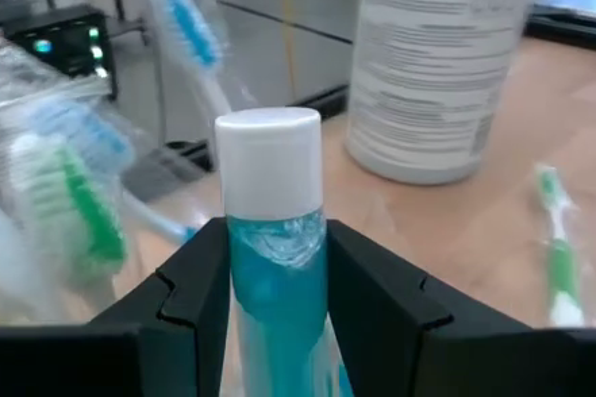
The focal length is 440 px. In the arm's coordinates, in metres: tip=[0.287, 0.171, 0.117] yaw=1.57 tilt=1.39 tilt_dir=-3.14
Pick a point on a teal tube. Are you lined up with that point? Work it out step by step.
Teal tube: pixel (270, 247)
Where the gripper would land if lowered vertically: (275, 234)
Gap right in the image ≈ -0.002 m
Gap up in the image ≈ -0.017 m
Image right, in the arm's axes = (cos(yaw), sin(yaw)) = (cos(1.57), sin(1.57)) = (0.001, 1.000)
Image up, in the arm's axes = (-sin(yaw), cos(yaw)) = (-1.000, 0.001)
Move = gap right × image right + gap up × image up = -0.002 × (0.001, 1.000) + (-0.017) × (-1.000, 0.001) = (0.017, -0.002) m
Goal = tip + move = (0.287, 0.171) + (0.017, -0.002) = (0.304, 0.169) m
Distance to move = √(0.017² + (-0.002)²) = 0.017 m
Lined up (within 0.02 m)? 0.017 < 0.02, so yes
